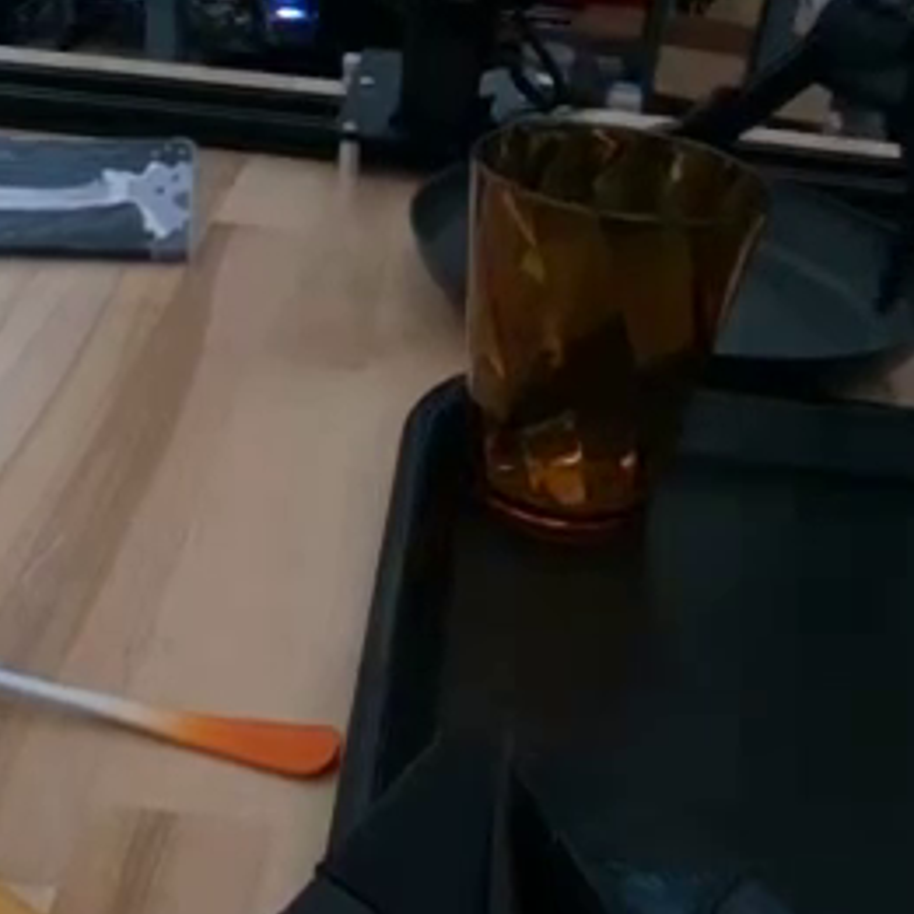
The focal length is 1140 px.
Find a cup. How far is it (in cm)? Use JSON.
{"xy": [639, 236], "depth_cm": 31.7}
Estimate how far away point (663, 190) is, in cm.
36.1
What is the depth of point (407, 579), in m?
0.33
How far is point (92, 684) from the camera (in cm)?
30.7
